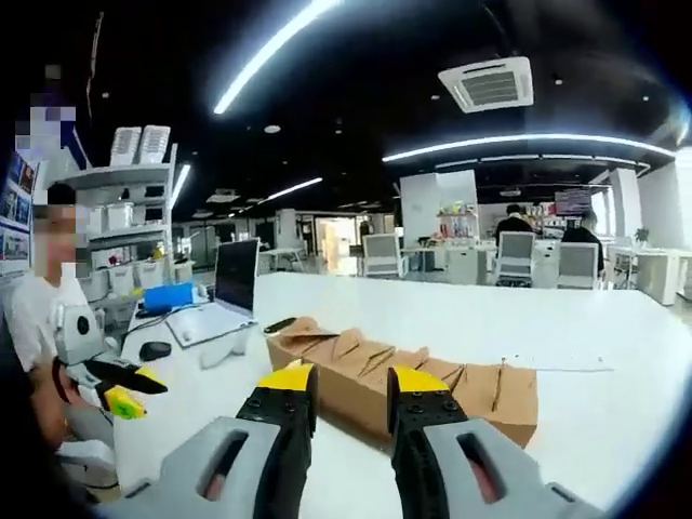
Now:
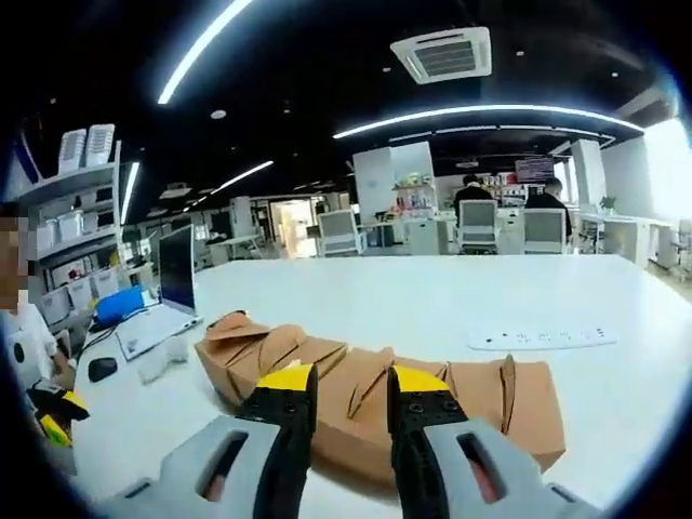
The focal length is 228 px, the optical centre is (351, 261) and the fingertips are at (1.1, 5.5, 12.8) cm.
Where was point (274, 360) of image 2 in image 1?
[340, 354]
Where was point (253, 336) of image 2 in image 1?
[321, 336]
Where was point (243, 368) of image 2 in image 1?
[315, 357]
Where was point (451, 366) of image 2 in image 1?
[467, 367]
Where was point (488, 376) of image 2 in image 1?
[489, 376]
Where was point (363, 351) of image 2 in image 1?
[405, 352]
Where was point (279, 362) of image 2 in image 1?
[344, 356]
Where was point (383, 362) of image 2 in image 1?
[419, 359]
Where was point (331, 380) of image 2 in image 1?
[379, 372]
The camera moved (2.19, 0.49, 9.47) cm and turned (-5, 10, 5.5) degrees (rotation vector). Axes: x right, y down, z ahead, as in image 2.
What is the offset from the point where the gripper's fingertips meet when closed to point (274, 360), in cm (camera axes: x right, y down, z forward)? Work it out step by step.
In image 1: (340, 354)
Lens distortion: too large to triangulate
Depth by eye ≈ 20.0 cm
Right of the camera ≈ -7.6 cm
Down from the camera ≈ 9.7 cm
From the fingertips = (right, down, depth) − fingertips = (-7.6, 9.7, 20.0) − (1.1, 5.5, 12.8) = (-8.7, 4.2, 7.2) cm
Between the fingers? no
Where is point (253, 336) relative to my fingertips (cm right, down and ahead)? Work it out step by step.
In image 1: (321, 336)
Lens distortion: too large to triangulate
Depth by eye ≈ 25.9 cm
Right of the camera ≈ -12.4 cm
Down from the camera ≈ 9.5 cm
From the fingertips = (right, down, depth) − fingertips = (-12.4, 9.5, 25.9) − (1.1, 5.5, 12.8) = (-13.5, 4.0, 13.1) cm
Between the fingers? no
